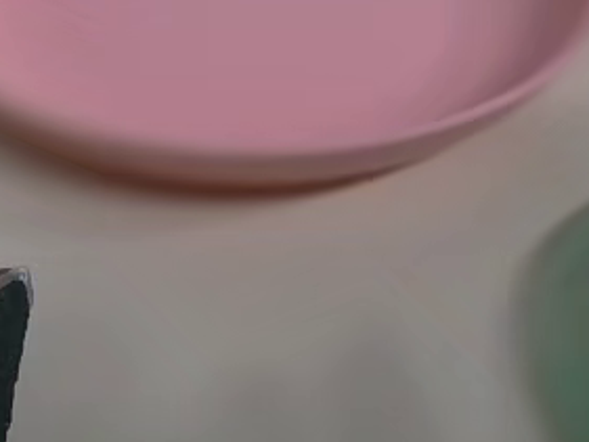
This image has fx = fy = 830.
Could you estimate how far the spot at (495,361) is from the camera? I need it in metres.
0.168 m
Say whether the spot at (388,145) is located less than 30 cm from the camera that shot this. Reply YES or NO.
YES
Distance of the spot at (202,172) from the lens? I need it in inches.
7.5 in
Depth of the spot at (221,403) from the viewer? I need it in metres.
0.156 m
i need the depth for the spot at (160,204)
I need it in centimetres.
19.3 cm
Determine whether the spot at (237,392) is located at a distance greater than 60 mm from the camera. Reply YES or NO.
YES
